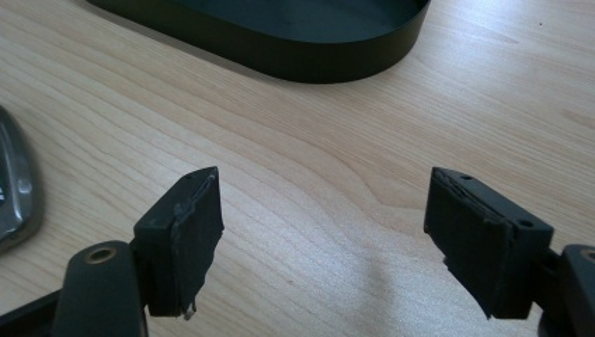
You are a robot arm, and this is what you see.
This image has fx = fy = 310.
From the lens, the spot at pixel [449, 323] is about 12.2cm away.
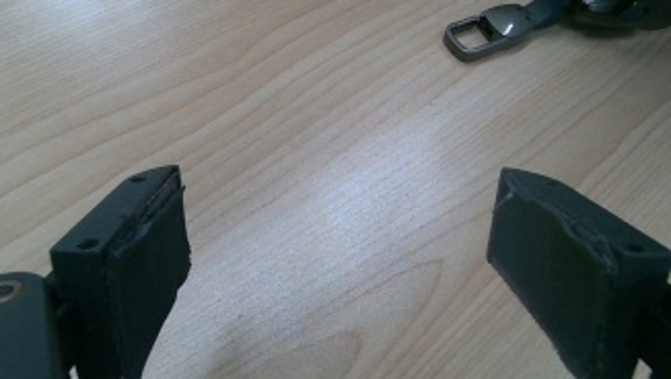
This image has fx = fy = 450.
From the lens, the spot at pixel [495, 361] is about 14.2cm away.
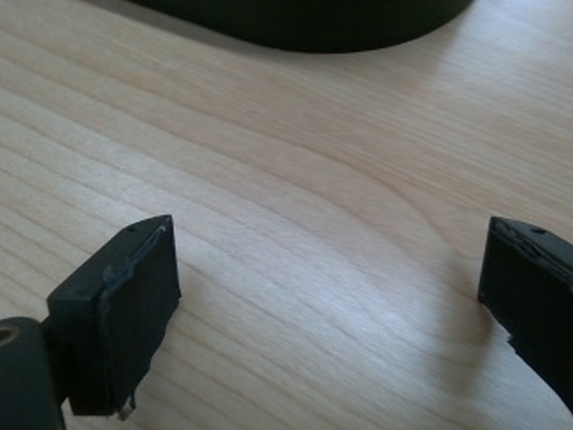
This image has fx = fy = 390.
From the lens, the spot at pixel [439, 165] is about 12.1cm away.
